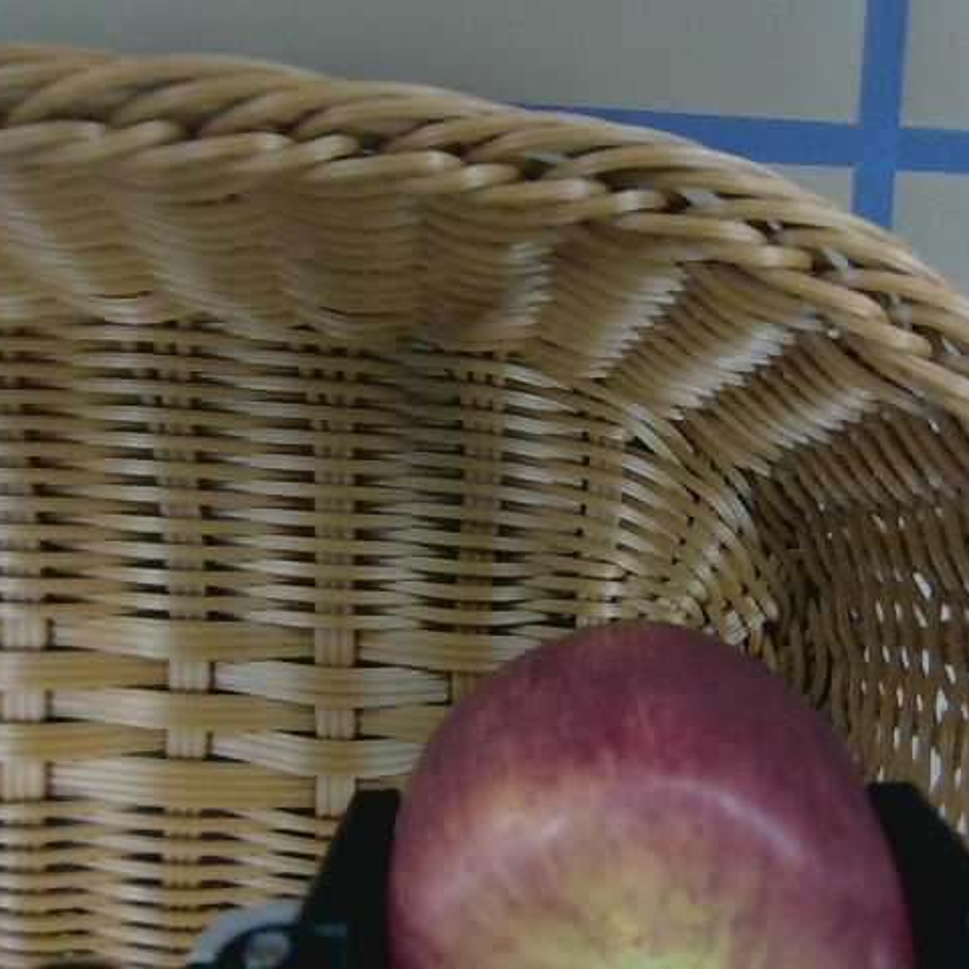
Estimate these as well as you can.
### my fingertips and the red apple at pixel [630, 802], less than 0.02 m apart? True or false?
false

